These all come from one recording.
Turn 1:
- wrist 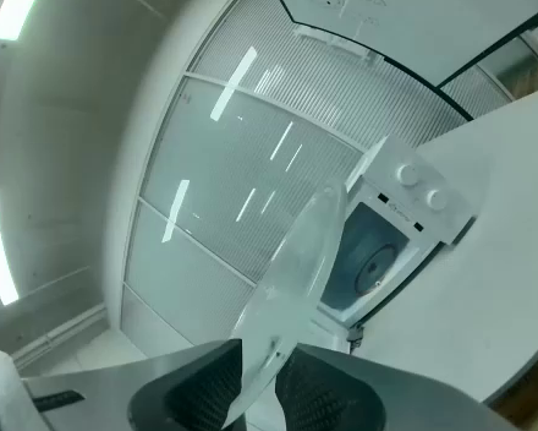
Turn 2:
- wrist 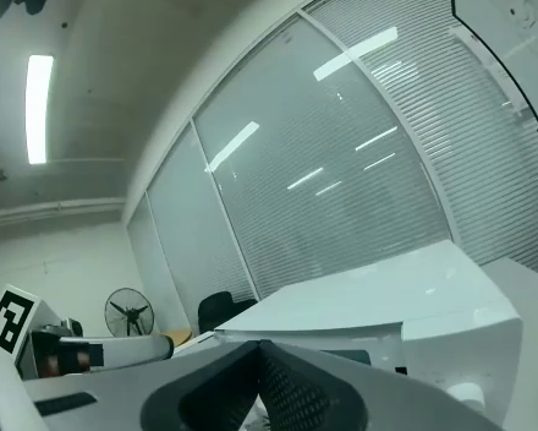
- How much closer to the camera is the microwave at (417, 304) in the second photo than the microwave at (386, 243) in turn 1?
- 14.3 inches
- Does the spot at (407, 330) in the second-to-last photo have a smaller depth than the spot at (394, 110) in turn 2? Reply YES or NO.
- YES
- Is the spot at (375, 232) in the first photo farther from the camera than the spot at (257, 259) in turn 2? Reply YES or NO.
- NO
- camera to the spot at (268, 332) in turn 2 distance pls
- 8.9 inches
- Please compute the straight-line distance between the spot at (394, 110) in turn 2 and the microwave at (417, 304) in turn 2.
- 31.6 inches
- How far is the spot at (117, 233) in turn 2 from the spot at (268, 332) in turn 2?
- 124.5 inches
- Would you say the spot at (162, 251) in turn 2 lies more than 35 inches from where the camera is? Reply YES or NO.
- YES
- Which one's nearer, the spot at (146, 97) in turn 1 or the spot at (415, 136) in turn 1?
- the spot at (415, 136) in turn 1
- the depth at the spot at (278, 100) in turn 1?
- 40.4 inches
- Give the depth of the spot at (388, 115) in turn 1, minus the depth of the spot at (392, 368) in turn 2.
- 29.6 inches
